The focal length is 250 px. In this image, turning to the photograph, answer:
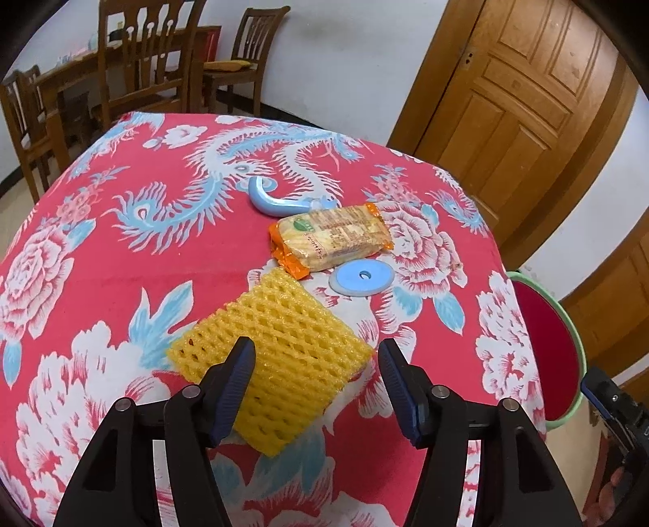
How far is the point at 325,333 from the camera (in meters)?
0.136

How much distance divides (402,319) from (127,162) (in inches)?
12.68

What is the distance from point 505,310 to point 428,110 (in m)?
1.356

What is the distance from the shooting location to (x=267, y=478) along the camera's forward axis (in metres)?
0.094

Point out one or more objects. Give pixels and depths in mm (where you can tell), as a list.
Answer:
- cloth (122, 243): 146 mm
- foam net (272, 357)

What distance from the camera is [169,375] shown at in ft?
0.362

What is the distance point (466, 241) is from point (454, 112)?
1.332 meters

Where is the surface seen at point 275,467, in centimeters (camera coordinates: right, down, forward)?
(-2.2, 9.5, 9.8)

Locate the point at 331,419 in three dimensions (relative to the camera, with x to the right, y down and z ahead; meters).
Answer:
(0.007, 0.077, 0.120)

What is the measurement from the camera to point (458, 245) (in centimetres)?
24.3

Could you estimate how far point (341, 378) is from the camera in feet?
0.414

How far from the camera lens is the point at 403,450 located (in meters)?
0.115

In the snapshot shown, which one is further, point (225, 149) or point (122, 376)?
point (225, 149)

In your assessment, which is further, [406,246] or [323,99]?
[323,99]

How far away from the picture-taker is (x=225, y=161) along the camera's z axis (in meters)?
0.229

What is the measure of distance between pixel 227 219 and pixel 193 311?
8.2cm

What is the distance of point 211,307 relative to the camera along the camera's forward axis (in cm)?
14.1
